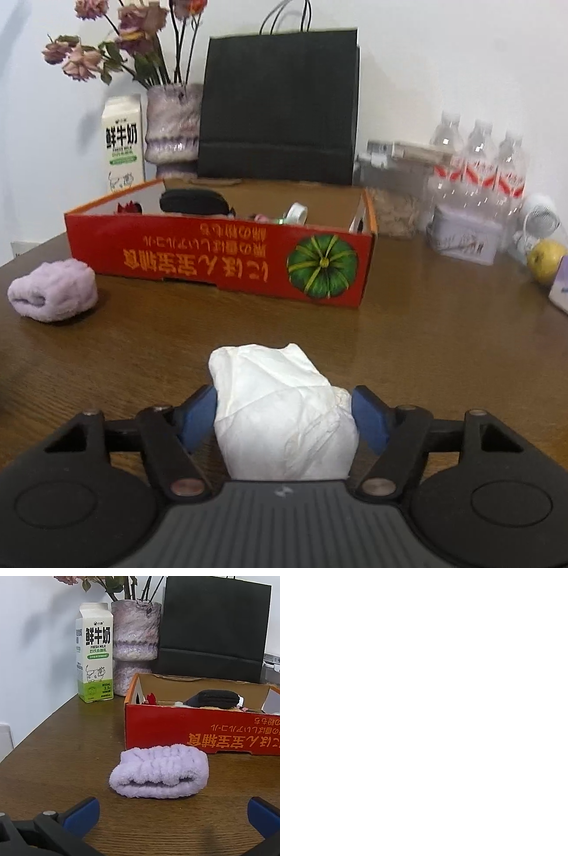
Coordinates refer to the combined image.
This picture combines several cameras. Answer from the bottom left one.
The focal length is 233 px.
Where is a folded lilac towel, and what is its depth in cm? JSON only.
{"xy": [159, 775], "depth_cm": 22.3}
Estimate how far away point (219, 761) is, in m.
0.324
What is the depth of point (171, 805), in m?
0.236
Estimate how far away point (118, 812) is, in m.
0.221
